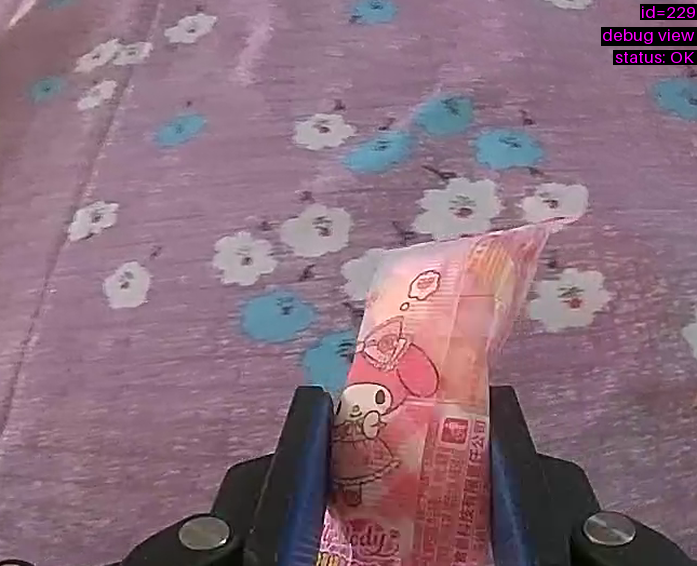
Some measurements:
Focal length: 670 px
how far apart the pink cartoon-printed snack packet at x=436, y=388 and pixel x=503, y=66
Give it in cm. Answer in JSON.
{"answer_cm": 14.6}
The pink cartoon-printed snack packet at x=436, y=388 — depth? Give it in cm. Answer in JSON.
{"answer_cm": 11.0}
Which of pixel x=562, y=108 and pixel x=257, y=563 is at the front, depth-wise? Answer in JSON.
{"answer": "pixel x=257, y=563"}
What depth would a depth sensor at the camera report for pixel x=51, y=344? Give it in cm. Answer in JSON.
{"answer_cm": 19.5}
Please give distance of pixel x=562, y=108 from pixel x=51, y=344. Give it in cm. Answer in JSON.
{"answer_cm": 17.8}
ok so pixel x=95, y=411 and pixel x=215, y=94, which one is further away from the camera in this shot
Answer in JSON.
{"answer": "pixel x=215, y=94"}
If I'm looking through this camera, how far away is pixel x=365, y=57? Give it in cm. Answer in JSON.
{"answer_cm": 23.7}
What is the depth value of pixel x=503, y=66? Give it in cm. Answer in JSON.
{"answer_cm": 21.6}
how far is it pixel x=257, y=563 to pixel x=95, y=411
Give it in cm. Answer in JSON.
{"answer_cm": 11.6}
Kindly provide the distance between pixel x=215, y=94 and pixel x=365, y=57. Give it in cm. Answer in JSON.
{"answer_cm": 6.0}
